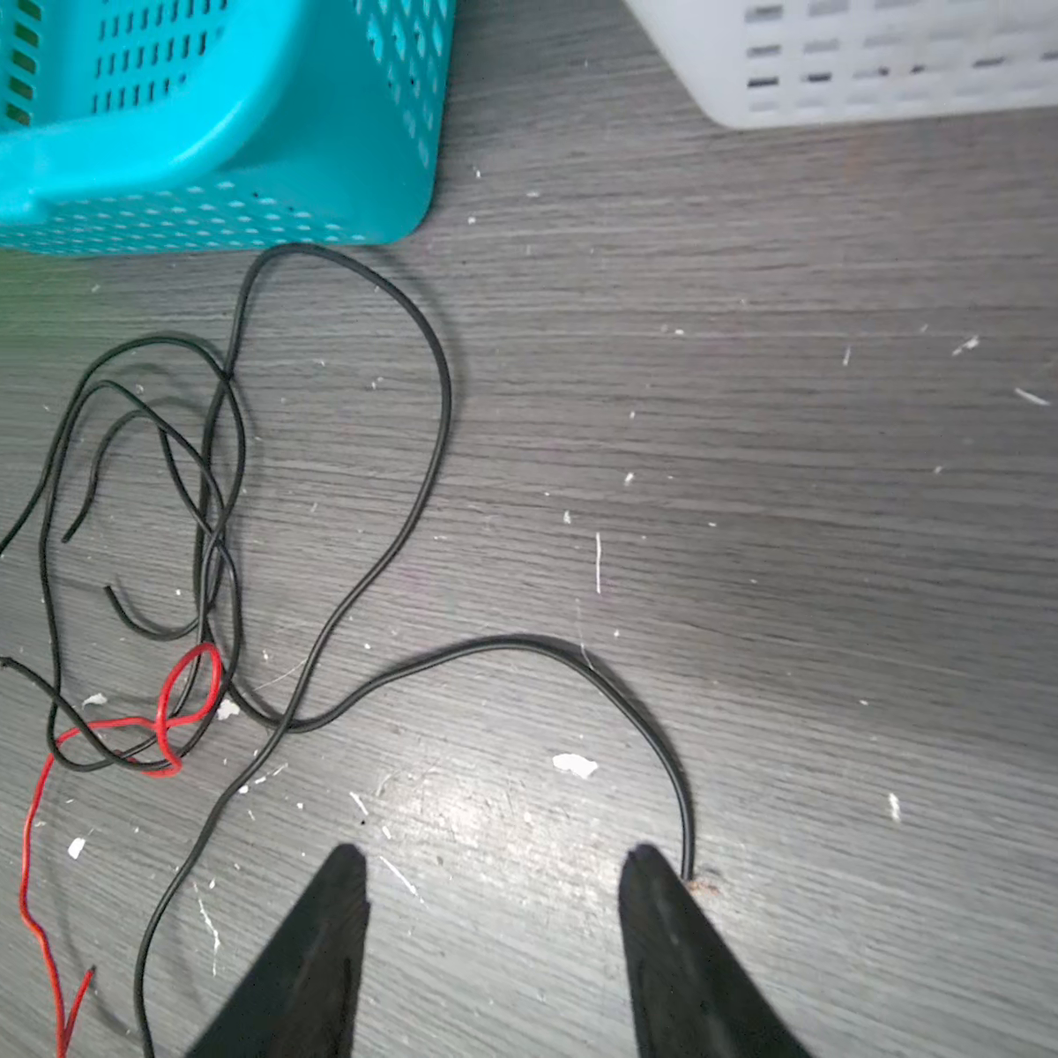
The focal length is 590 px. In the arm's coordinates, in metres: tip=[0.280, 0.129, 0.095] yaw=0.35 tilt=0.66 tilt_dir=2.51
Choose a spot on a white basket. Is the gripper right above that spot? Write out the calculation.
White basket: pixel (802, 60)
Going straight down, the gripper lands at: (623, 742)
Error right in the picture ~ 0.048 m
Error up in the picture ~ 0.142 m
Picture right, in the arm's axes = (cos(yaw), sin(yaw)) = (cos(0.35), sin(0.35)) = (0.939, 0.343)
Picture up, in the arm's axes = (-sin(yaw), cos(yaw)) = (-0.343, 0.939)
Move = error right * picture right + error up * picture up = 0.048 * (0.939, 0.343) + 0.142 * (-0.343, 0.939) = (-0.004, 0.150) m
Goal = tip + move = (0.280, 0.129) + (-0.004, 0.150) = (0.276, 0.279) m
Distance to move = sqrt((-0.004)**2 + 0.150**2) = 0.150 m
Lined up (within 0.02 m)? 0.150 >= 0.02, so no
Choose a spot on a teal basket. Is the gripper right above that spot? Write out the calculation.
Teal basket: pixel (68, 100)
Going straight down, the gripper lands at: (623, 742)
Error right in the picture ~ -0.233 m
Error up in the picture ~ 0.236 m
Picture right, in the arm's axes = (cos(yaw), sin(yaw)) = (cos(0.35), sin(0.35)) = (0.939, 0.343)
Picture up, in the arm's axes = (-sin(yaw), cos(yaw)) = (-0.343, 0.939)
Move = error right * picture right + error up * picture up = -0.233 * (0.939, 0.343) + 0.236 * (-0.343, 0.939) = (-0.300, 0.142) m
Goal = tip + move = (0.280, 0.129) + (-0.300, 0.142) = (-0.020, 0.271) m
Distance to move = sqrt((-0.300)**2 + 0.142**2) = 0.332 m
Lined up (within 0.02 m)? 0.332 >= 0.02, so no
